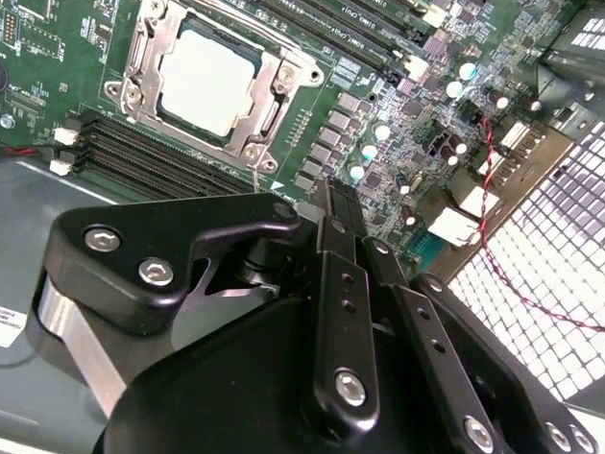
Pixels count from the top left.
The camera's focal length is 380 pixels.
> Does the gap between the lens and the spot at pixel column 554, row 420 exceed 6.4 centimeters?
yes
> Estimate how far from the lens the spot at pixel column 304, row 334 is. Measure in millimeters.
79 millimeters
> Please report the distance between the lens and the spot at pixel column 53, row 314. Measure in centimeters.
7.5 centimeters
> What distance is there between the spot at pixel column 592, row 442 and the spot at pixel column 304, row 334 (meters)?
0.067 meters
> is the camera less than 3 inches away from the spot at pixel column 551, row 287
no
